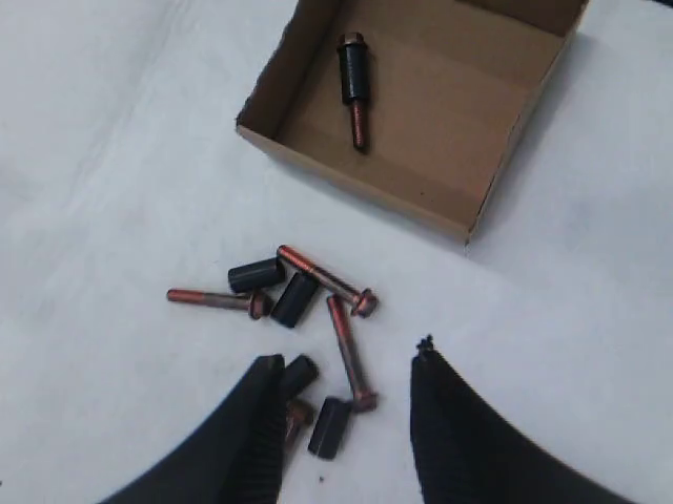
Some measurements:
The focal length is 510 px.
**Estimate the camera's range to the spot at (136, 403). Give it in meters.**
Estimated at 0.355 meters.

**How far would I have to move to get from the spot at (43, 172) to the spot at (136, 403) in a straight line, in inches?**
approx 7.4 inches

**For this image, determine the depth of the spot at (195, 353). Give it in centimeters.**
Close to 35.0 centimeters.

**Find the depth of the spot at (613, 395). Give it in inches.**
Roughly 11.4 inches from the viewpoint.

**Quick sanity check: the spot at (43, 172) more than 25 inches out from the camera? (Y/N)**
N

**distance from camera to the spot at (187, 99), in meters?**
It's about 0.372 meters away.

